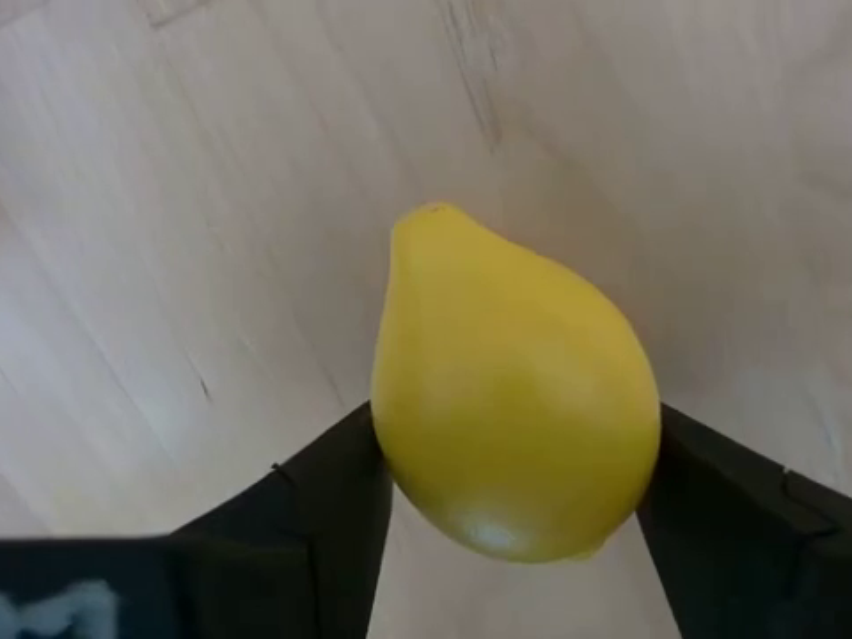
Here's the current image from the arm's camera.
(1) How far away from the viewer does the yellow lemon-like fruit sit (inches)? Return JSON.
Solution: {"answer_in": 2.9}
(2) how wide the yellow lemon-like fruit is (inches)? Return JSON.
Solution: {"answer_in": 1.6}
